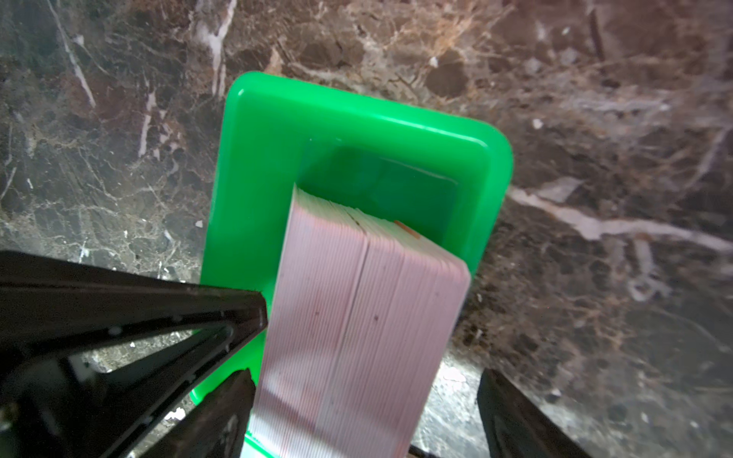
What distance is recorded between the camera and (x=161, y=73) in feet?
0.512

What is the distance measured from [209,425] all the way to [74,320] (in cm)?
4.2

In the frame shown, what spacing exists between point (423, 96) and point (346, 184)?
4.8 centimetres

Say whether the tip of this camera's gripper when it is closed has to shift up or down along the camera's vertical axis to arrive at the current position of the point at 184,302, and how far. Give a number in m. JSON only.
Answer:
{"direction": "up", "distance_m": 0.030}

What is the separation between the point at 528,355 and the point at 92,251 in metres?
0.291

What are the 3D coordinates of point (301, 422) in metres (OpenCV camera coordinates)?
(-0.020, 0.058, 0.086)

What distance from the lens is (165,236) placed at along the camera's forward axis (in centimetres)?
16.9

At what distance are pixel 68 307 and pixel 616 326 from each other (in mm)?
172

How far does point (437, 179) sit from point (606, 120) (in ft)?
0.196

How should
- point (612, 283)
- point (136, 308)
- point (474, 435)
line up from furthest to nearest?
1. point (474, 435)
2. point (612, 283)
3. point (136, 308)

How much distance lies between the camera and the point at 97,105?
0.584ft

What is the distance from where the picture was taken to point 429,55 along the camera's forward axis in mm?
107

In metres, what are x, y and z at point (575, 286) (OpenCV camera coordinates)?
(0.081, 0.018, 0.098)

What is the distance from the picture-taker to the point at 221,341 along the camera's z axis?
3.72 inches

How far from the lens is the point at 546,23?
0.305ft

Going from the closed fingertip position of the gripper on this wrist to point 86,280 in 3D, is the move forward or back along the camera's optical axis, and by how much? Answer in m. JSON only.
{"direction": "back", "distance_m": 0.022}

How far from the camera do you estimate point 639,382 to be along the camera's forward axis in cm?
9.5

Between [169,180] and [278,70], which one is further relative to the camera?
[169,180]

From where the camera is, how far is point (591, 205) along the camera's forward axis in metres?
0.094

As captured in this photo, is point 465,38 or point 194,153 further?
point 194,153

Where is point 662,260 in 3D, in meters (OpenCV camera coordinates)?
(0.104, 0.008, 0.089)

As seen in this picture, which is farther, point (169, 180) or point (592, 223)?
point (169, 180)

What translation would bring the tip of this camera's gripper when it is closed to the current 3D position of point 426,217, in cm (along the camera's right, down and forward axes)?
(2.7, -5.8, 1.7)

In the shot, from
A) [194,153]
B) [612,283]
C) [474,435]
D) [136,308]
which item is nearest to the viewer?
[136,308]

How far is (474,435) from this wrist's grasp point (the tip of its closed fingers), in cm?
6.4

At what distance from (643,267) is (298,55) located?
165 millimetres

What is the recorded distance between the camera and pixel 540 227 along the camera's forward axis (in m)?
0.100
